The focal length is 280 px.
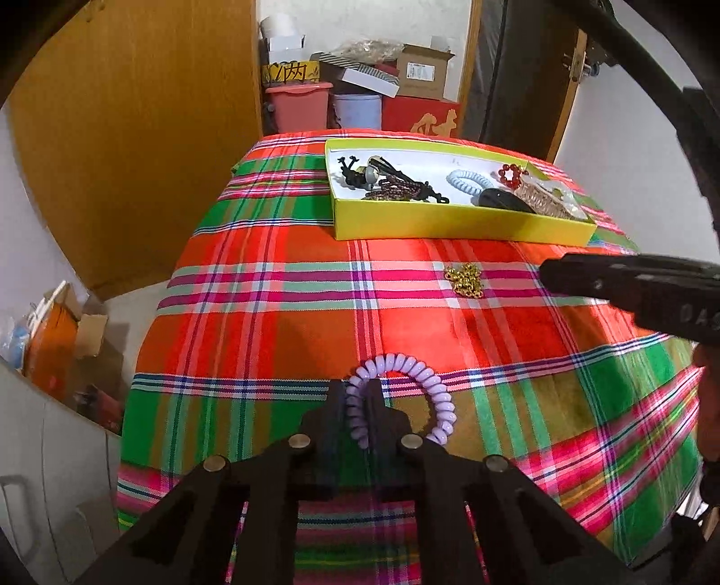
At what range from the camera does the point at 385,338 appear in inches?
5.81

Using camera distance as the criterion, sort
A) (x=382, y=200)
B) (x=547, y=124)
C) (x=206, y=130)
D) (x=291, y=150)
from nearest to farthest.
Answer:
(x=382, y=200)
(x=291, y=150)
(x=206, y=130)
(x=547, y=124)

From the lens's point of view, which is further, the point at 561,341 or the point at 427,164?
the point at 427,164

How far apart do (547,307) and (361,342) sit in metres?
0.139

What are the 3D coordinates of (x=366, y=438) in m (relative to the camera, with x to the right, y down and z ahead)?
(0.004, 0.056, 0.115)

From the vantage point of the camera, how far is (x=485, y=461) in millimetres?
66

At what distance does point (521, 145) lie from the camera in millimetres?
1535

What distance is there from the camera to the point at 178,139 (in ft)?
1.582

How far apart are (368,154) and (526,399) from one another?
282mm

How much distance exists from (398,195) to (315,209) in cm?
7.0

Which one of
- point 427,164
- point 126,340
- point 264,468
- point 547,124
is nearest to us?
point 264,468

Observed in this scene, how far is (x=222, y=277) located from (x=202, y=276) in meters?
0.016

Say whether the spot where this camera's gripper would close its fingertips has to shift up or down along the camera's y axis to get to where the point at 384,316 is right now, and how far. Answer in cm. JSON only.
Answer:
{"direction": "up", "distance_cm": 3.3}

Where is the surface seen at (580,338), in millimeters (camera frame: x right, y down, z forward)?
(161, 18, 151)

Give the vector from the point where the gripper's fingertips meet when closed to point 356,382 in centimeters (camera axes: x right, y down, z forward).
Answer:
(0.0, -0.2, 0.0)

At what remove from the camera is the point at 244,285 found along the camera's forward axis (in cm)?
16.6

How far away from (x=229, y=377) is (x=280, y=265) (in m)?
0.083

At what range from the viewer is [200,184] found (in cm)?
61.2

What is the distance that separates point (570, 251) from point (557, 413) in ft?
0.624

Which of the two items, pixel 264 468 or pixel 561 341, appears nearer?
pixel 264 468

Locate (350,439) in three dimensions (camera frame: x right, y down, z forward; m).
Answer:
(-0.003, 0.056, 0.115)

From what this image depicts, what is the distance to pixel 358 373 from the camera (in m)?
0.134

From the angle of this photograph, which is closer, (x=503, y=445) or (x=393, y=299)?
(x=503, y=445)

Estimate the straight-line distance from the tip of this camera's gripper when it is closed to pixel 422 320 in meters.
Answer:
0.055

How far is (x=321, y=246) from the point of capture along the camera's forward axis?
0.190 meters

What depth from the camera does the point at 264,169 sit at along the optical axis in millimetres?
278

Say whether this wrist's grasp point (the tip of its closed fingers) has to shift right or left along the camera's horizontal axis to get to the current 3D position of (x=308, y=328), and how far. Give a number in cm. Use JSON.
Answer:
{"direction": "left", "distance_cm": 2.6}
